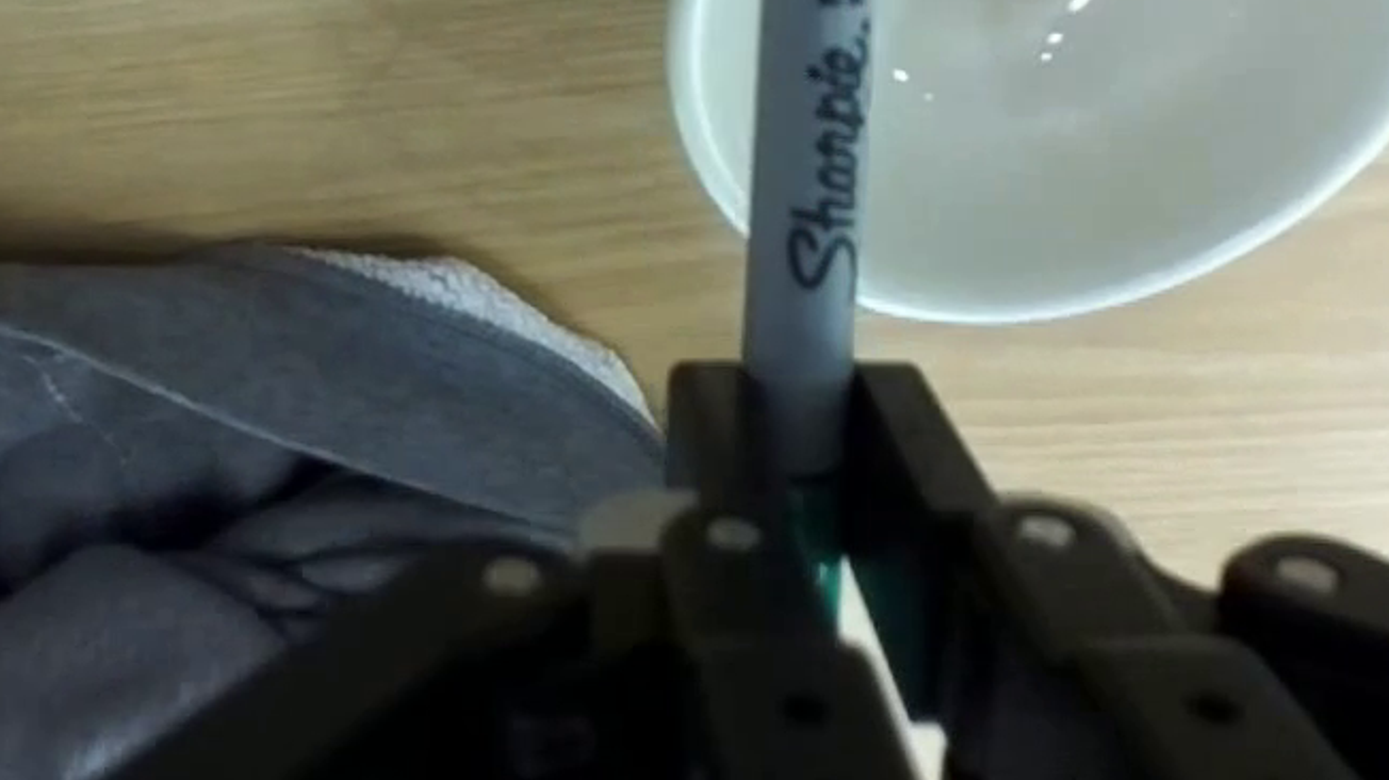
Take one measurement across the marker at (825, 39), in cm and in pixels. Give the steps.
Physical size ≈ 1.1 cm
Opposite edges: (759, 36), (870, 42)
Size in the image = √((870 - 759)² + (42 - 36)²) = 111 px
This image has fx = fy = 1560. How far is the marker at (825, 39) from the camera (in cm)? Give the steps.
Depth = focal length · physical size / size in the image = 1560 · 1.1 / 111 = 15.5 cm
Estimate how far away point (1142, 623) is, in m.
0.113
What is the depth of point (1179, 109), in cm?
30.3
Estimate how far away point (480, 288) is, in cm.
34.4
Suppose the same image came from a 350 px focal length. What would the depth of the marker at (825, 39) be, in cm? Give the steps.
Depth = focal length · physical size / size in the image = 350 · 1.1 / 111 = 3.5 cm
